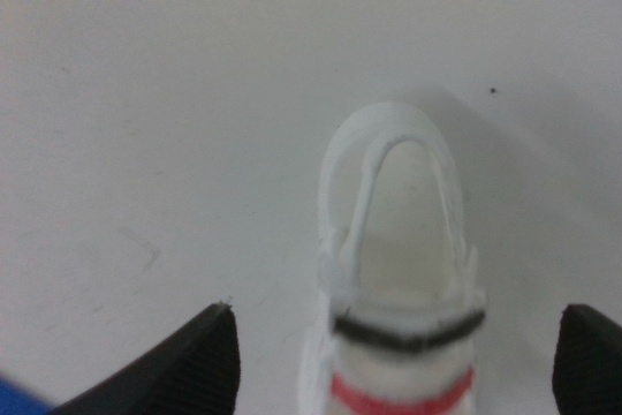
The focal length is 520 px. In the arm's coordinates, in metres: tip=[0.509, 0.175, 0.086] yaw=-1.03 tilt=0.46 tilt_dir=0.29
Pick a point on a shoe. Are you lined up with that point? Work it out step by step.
Shoe: pixel (396, 287)
Where the gripper would land: (367, 323)
Error right in the image ≈ 0.011 m
Error up in the image ≈ 0.011 m
Image right, in the arm's axes = (cos(yaw), sin(yaw)) = (cos(-1.03), sin(-1.03)) = (0.515, -0.857)
Image up, in the arm's axes = (-sin(yaw), cos(yaw)) = (0.857, 0.515)
Move = error right * image right + error up * image up = 0.011 * (0.515, -0.857) + 0.011 * (0.857, 0.515) = (0.015, -0.004) m
Target = tip + move = (0.509, 0.175) + (0.015, -0.004) = (0.524, 0.171) m
Length of the move = sqrt(0.015^2 + (-0.004)^2) = 0.016 m
Lined up (within 0.02 m)? 0.016 < 0.02, so yes
